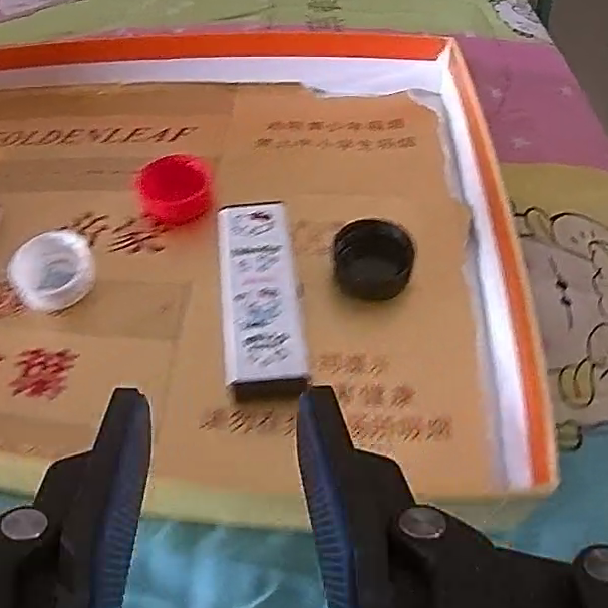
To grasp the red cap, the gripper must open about 31 mm.
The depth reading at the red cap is 257 mm.
